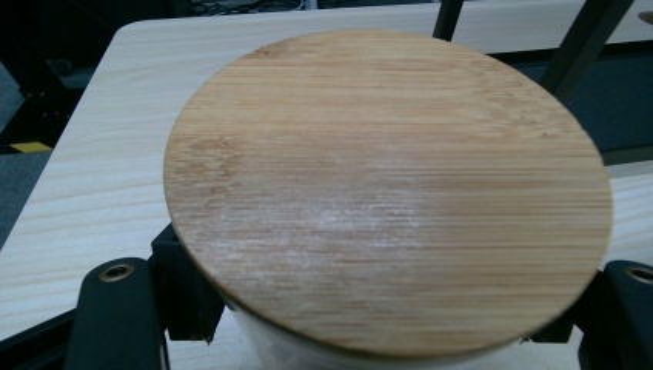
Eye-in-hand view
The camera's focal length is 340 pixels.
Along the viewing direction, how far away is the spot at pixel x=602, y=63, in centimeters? 25.2 centimeters
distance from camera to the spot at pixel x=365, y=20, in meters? 0.337 meters
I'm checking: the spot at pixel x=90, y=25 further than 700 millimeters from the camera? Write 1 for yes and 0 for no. 1
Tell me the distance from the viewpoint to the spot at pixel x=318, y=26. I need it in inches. 12.8 inches
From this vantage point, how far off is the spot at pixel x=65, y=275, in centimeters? 14.8 centimeters
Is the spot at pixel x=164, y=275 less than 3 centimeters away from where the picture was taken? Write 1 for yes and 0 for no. 0
